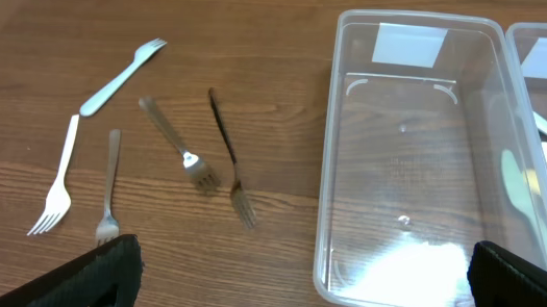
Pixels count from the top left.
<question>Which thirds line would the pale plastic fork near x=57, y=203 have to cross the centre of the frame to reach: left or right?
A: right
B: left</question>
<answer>A</answer>
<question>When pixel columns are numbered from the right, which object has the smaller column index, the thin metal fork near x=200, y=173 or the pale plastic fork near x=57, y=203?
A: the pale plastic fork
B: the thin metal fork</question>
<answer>B</answer>
